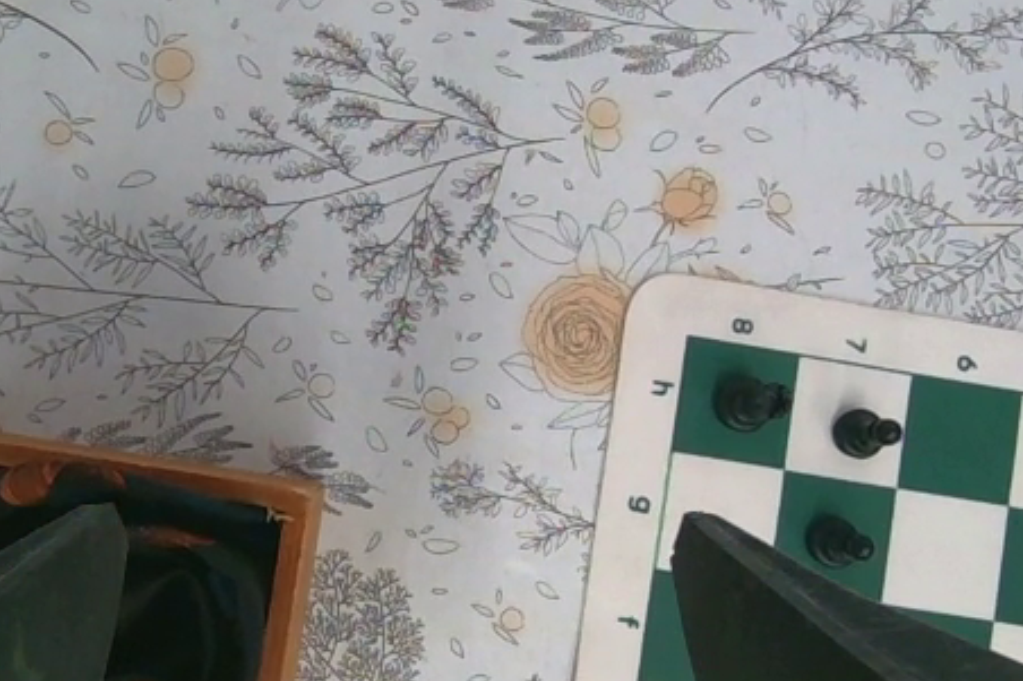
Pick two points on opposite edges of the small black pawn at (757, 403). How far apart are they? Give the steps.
Real span ~ 2.4 cm
Edges: (714, 403), (791, 403)
Apparent span = 791 - 714 = 77 px
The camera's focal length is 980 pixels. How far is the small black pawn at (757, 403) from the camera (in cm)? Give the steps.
Depth = focal length * real span / apparent span = 980 * 2.4 / 77 = 30.5 cm
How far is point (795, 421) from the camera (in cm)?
30.9
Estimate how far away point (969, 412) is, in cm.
31.0
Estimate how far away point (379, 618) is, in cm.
30.5
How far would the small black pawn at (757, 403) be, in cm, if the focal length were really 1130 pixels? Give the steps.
Depth = focal length * real span / apparent span = 1130 * 2.4 / 77 = 35.2 cm
